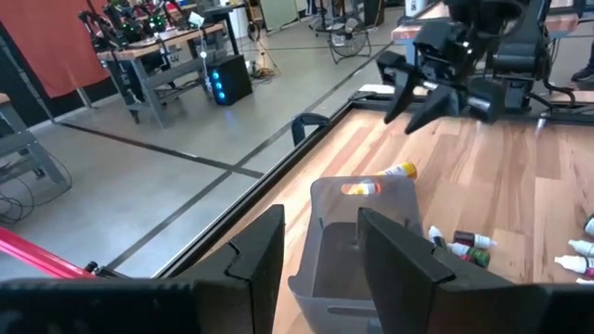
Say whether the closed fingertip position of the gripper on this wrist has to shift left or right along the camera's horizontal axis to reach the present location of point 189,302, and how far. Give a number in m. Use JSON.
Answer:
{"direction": "left", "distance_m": 0.023}

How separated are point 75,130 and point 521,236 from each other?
4.645 metres

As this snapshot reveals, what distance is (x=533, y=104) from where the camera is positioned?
0.637 meters

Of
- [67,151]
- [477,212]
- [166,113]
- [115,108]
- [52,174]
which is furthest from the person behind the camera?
[115,108]

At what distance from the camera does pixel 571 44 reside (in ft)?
10.479

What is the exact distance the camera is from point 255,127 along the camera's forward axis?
2.921m

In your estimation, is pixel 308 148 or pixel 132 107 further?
pixel 132 107

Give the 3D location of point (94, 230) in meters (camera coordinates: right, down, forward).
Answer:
(-1.344, 0.403, 1.955)

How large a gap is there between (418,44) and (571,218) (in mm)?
310

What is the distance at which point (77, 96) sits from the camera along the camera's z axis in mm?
4267

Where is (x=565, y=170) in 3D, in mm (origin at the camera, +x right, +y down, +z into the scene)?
(432, 2, 481)

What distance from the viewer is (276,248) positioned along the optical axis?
0.271 feet

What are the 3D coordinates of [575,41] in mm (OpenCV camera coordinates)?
(3013, -1392, 3244)

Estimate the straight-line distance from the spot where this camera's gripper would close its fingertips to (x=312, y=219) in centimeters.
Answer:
32.7

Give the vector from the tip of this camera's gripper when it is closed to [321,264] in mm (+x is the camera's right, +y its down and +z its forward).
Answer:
(20, 110, 297)

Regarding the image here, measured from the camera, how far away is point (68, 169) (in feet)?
9.230

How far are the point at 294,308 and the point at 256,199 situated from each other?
0.232m

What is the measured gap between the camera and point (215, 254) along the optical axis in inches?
2.68

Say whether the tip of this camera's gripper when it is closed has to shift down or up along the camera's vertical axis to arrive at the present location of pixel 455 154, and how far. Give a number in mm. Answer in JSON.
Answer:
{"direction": "up", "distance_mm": 47}

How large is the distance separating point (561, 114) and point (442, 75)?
383 millimetres

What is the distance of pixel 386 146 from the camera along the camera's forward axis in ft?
2.092

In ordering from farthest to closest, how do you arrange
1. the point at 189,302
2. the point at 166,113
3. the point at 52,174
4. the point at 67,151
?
the point at 166,113 > the point at 67,151 > the point at 52,174 > the point at 189,302

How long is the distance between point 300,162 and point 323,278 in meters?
0.298

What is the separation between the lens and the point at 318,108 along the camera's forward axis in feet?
9.932

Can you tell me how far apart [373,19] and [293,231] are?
5417mm

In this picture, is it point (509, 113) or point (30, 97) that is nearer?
point (509, 113)

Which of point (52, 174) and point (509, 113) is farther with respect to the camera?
point (52, 174)
